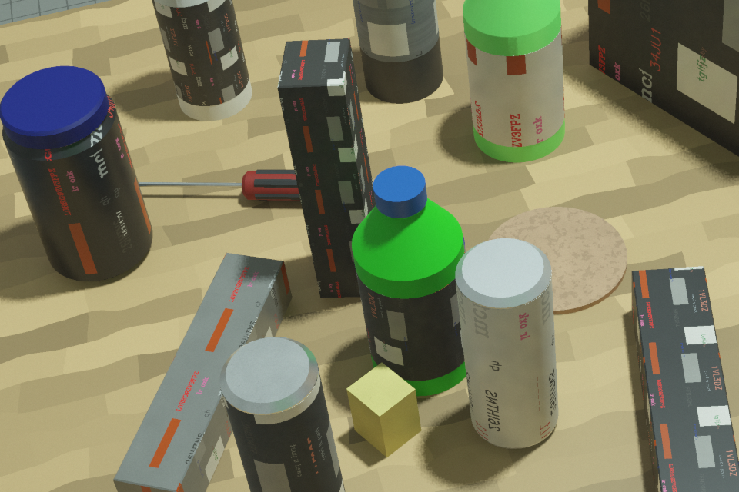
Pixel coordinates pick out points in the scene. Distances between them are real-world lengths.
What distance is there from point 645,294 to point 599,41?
0.263m

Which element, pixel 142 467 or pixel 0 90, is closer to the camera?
pixel 142 467

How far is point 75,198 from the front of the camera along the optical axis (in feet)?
3.340

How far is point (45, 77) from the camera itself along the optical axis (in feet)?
3.351

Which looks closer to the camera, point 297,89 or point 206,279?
point 297,89

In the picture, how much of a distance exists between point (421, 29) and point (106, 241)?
27.6cm

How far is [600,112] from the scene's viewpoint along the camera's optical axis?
44.99 inches

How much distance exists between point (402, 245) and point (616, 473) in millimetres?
185

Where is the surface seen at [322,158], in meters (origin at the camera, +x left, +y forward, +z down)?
(0.028, 0.953, -0.053)

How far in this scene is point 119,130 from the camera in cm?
102.5

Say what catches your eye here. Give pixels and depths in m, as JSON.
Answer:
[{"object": "can", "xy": [509, 341], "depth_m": 0.865}, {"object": "bottle", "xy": [411, 283], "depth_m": 0.903}]

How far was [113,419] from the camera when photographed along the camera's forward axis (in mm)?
993

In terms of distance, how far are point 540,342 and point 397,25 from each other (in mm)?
335

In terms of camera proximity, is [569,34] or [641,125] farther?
[569,34]

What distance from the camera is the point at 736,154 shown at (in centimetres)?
109.3

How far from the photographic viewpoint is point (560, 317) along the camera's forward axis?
1.009 meters

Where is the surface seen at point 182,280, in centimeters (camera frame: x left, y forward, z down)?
(12.8, 107.2, 2.3)

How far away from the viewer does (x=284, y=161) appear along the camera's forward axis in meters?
1.146
